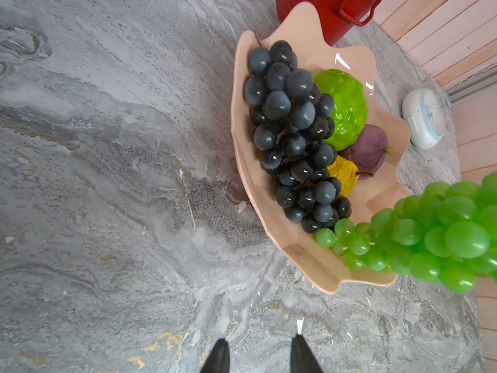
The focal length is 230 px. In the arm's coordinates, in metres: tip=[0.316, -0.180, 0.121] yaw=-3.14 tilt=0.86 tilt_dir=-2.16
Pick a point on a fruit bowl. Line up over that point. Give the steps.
Fruit bowl: at (293, 254)
Spot straight below the gripper: (181, 313)
Offset right in the image ≈ 0.070 m
Offset up in the image ≈ 0.042 m
Image right, in the arm's axes = (cos(yaw), sin(yaw)) = (cos(-3.14), sin(-3.14)) = (-1.000, -0.002)
Image up, in the arm's axes = (-sin(yaw), cos(yaw)) = (0.002, -1.000)
Move = offset right × image right + offset up × image up = 0.070 × (-1.000, -0.002) + 0.042 × (0.002, -1.000) = (-0.070, -0.042) m
Target = tip + move = (0.316, -0.180) + (-0.070, -0.042) = (0.246, -0.222) m
Length of the move = √((-0.070)² + (-0.042)²) = 0.082 m
Lined up before the move (within 0.02 m)? 0.082 ≥ 0.02, so no
